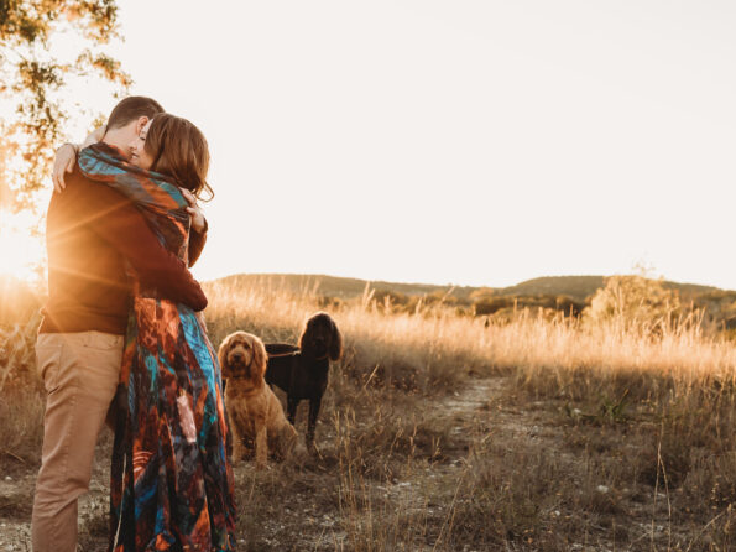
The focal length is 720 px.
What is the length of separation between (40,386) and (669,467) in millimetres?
6027

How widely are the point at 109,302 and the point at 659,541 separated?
389 cm

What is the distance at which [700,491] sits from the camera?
5.42 m

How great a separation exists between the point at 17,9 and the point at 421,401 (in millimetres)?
6414

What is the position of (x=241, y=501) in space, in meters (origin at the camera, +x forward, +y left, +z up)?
(4.82, 0.85, -1.52)

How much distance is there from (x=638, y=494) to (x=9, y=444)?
5.09 metres

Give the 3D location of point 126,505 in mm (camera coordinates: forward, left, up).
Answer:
(2984, 1005, -958)

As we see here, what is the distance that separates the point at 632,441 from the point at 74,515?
540 centimetres

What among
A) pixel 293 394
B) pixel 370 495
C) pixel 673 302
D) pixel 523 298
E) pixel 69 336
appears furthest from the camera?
pixel 523 298

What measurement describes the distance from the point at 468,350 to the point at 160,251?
8.49 m

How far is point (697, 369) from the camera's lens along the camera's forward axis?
28.1ft

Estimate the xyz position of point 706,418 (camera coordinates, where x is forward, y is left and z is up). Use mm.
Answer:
(6924, -3293, -1391)

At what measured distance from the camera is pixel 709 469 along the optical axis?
5.69 meters

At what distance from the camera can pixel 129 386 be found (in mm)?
2985

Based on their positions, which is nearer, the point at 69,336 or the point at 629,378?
the point at 69,336

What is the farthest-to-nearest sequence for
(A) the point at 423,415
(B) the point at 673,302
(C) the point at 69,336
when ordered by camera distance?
(B) the point at 673,302, (A) the point at 423,415, (C) the point at 69,336

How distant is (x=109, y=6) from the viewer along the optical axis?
30.5ft

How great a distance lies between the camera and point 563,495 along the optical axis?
5.35 metres

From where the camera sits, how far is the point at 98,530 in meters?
4.41

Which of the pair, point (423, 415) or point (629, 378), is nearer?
point (423, 415)

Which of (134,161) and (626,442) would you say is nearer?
(134,161)

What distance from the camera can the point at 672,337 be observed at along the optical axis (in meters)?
10.1

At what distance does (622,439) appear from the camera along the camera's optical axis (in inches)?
270
